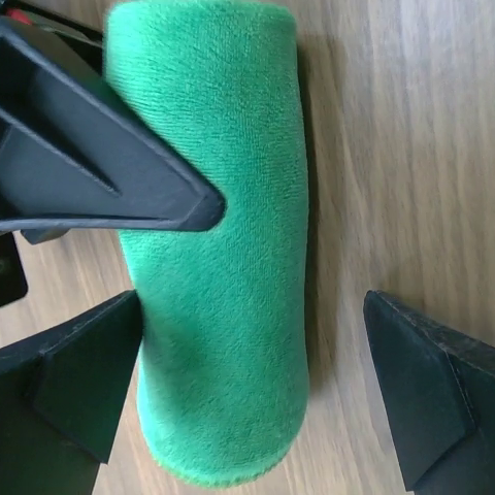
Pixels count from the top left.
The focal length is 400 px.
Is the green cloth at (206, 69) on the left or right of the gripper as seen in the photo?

left

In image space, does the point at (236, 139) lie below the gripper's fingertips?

no

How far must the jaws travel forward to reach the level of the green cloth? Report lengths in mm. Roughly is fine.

27

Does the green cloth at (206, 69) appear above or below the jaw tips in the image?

above

